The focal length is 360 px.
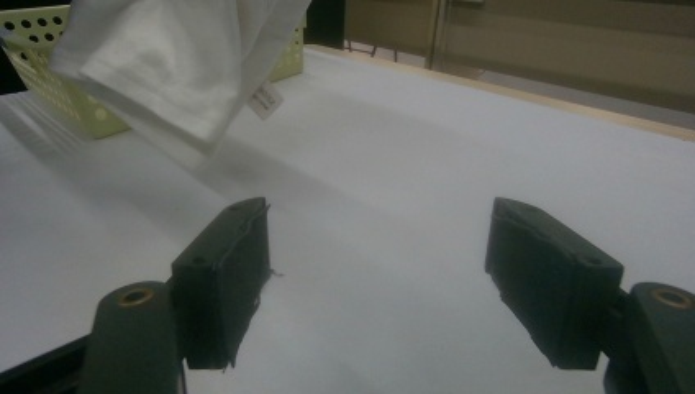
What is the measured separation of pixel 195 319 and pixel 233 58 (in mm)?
171

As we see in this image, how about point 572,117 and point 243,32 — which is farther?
point 572,117

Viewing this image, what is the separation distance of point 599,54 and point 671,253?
1480 millimetres

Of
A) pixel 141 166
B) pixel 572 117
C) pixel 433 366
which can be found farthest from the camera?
pixel 572 117

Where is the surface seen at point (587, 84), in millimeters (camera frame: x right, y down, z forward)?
(959, -449, 1410)

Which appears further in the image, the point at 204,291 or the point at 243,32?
the point at 243,32

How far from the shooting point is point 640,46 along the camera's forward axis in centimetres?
125.3

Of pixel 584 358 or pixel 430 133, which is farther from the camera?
pixel 430 133

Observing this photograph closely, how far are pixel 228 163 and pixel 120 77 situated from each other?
0.105 m

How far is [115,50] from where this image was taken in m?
0.197

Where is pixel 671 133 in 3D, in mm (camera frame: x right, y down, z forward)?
(351, -69, 383)

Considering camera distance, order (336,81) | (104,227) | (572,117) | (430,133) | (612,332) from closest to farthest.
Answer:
1. (612,332)
2. (104,227)
3. (430,133)
4. (572,117)
5. (336,81)

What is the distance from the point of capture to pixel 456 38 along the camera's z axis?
164.5 centimetres

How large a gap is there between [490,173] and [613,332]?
22.6 centimetres

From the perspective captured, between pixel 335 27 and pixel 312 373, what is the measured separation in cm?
140.5

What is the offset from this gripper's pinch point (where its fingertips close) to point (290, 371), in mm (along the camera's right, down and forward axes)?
(-33, 67, 37)

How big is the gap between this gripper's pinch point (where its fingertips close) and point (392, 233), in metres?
0.111

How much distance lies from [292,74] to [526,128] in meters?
0.293

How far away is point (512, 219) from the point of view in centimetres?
8.6

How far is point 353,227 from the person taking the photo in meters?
0.225

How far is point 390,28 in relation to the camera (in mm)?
1821

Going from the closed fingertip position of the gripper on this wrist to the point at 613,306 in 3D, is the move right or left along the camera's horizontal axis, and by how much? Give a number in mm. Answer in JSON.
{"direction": "right", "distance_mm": 42}

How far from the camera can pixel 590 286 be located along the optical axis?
6.6 cm

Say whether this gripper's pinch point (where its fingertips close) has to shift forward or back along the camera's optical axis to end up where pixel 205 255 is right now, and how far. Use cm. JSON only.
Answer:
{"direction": "back", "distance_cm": 4.2}

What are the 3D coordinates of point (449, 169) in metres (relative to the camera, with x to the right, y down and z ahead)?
(0.081, -0.021, 0.281)

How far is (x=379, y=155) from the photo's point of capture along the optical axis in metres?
0.300

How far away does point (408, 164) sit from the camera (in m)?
0.287
